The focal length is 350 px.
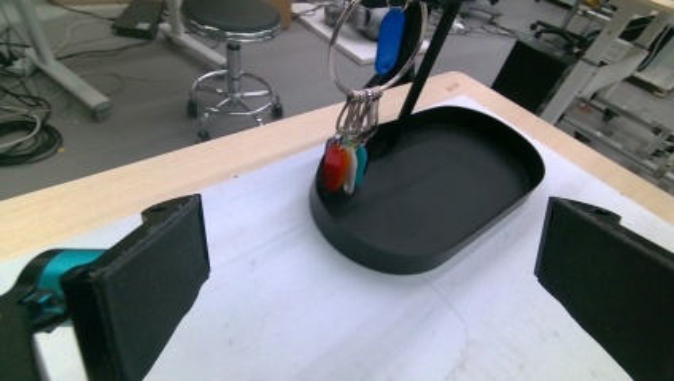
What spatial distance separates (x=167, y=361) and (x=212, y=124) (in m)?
1.28

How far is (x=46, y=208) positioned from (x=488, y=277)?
0.38 metres

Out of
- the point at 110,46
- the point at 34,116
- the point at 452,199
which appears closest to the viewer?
the point at 452,199

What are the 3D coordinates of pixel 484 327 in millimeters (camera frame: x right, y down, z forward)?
(114, 107, 268)

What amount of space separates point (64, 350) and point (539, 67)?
7.055ft

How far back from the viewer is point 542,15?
142.31 inches

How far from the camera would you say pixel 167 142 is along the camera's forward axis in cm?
127.0

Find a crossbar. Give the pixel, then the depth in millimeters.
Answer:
(425, 67), 335 millimeters

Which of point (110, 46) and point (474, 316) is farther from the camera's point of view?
point (110, 46)

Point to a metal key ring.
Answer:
(345, 75)

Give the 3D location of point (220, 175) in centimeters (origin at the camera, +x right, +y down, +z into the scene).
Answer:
(-11.9, -1.5, 35.1)

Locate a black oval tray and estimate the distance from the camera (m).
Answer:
(445, 256), 0.288 m

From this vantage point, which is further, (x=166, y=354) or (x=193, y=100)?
(x=193, y=100)

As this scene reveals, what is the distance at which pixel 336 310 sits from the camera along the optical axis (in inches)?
10.06

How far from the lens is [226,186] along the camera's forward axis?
1.052 ft

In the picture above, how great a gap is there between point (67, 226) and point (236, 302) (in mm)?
151

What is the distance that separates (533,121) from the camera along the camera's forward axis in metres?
0.57

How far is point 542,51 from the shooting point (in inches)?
70.14

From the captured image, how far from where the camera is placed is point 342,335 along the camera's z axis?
0.798ft

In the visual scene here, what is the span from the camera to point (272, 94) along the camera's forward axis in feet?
4.57
